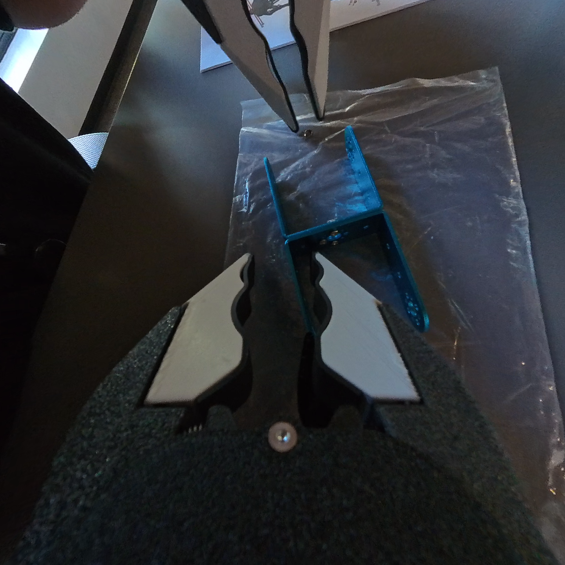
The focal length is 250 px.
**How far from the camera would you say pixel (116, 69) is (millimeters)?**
Looks like 1506 millimeters.

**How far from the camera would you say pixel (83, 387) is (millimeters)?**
Looks like 172 millimeters.

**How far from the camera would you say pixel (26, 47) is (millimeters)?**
Looks like 1182 millimeters.

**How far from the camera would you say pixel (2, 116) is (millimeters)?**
Looks like 194 millimeters.

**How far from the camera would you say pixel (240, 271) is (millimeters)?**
Looks like 114 millimeters.

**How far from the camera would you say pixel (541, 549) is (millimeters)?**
Looks like 40 millimeters.

